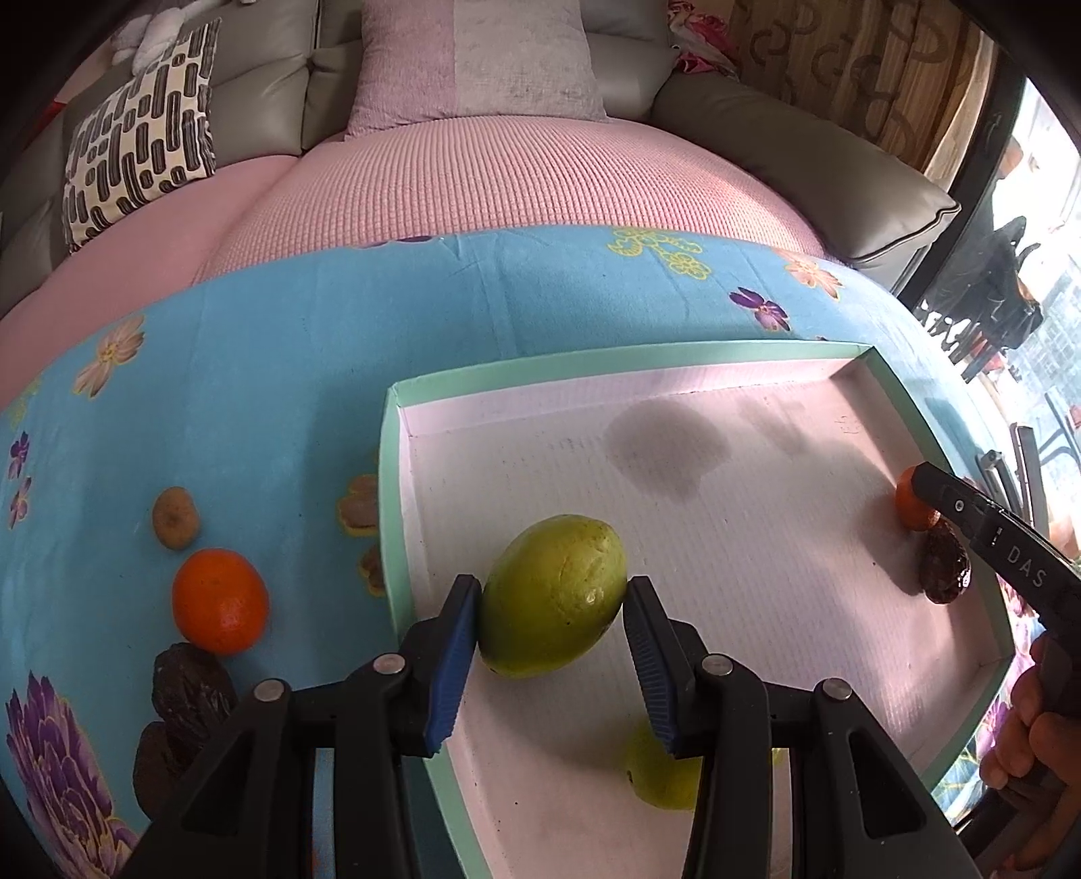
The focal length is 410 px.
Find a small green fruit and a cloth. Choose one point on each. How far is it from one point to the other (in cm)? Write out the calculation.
Small green fruit: pixel (553, 590), depth ≈ 10.2 cm
Cloth: pixel (245, 389), depth ≈ 17.1 cm
Offset across the image ≈ 17.6 cm
Depth offset = 17.1 - 10.2 = 6.9 cm
Total distance = √(offset across the image² + depth offset²) = √(17.6² + 6.9²) = 18.9 cm
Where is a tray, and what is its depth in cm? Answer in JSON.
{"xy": [741, 468], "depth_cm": 17.7}
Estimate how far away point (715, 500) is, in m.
0.166
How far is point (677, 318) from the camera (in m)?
0.227
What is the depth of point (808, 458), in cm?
18.5
